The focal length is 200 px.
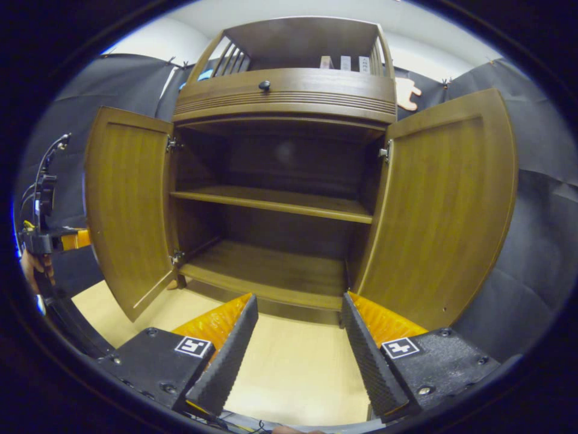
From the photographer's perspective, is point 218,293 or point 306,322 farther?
point 218,293

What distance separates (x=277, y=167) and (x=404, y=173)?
16.94 inches

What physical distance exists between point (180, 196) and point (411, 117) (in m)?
0.51

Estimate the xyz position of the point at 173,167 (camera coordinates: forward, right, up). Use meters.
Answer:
(0.411, -0.291, 0.142)

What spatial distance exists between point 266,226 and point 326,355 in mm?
526

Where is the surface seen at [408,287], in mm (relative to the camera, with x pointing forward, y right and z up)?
(206, 158, -106)

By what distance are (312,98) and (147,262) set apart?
55.9cm

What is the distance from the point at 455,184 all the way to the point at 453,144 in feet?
0.17

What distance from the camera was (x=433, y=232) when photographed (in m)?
0.17

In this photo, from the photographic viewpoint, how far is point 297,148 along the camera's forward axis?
23.04 inches

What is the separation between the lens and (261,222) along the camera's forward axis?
2.335 feet

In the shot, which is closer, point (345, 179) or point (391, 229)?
point (391, 229)

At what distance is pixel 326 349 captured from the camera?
0.38 metres

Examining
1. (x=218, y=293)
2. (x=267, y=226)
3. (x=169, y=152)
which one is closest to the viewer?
(x=169, y=152)

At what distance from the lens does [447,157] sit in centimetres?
14.8

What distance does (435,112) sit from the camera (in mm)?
154

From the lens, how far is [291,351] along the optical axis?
1.222ft

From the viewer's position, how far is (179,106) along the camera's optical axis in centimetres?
36.6

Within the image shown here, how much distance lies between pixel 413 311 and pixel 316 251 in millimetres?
534

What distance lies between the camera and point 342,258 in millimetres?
698

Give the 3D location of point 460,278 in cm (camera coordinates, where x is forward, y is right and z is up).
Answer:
(11.5, 15.4, -6.3)

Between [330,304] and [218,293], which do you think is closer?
[330,304]

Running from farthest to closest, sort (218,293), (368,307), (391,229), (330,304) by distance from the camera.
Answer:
(218,293) → (330,304) → (391,229) → (368,307)
